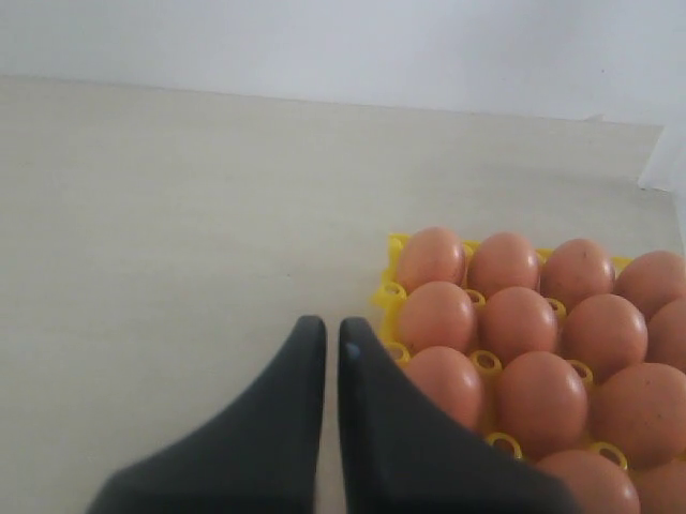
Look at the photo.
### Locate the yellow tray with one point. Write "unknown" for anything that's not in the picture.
column 390, row 290

